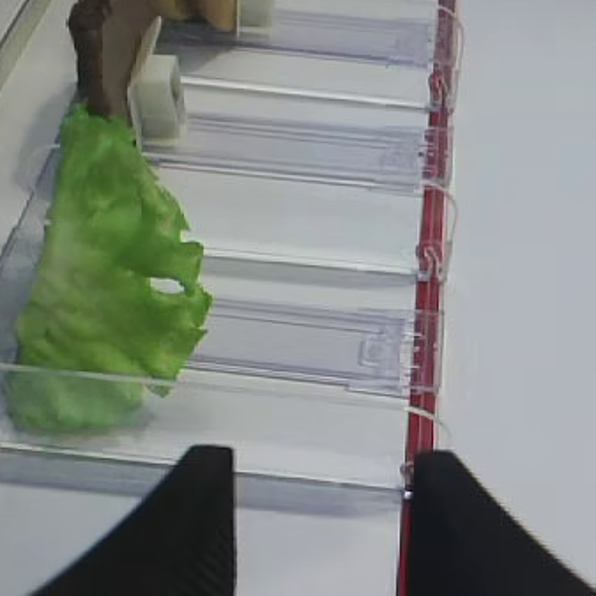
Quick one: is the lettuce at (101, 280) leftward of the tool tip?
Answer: yes
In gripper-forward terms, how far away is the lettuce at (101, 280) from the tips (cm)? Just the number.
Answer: 17.7
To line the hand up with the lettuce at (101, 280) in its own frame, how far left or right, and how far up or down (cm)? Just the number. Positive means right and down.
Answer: [-7.8, 3.0]
